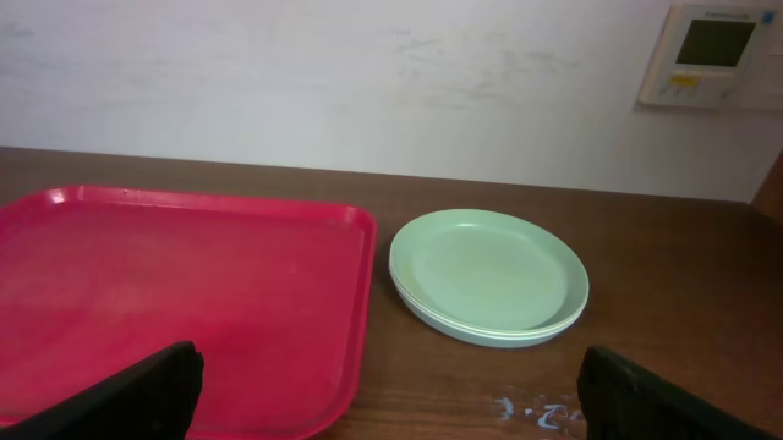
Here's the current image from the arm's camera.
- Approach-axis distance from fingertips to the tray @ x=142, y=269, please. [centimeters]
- 25.1 centimeters along the approach axis.
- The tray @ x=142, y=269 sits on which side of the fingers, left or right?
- Easy: left.
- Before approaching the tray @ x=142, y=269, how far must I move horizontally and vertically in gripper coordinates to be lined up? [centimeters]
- The gripper should go 23.8 centimeters to the left and 13.1 centimeters down.
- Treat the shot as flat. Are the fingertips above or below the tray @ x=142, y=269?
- In the shot, the fingertips are below the tray @ x=142, y=269.
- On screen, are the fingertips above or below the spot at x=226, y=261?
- In the 2D image, the fingertips are below the spot at x=226, y=261.
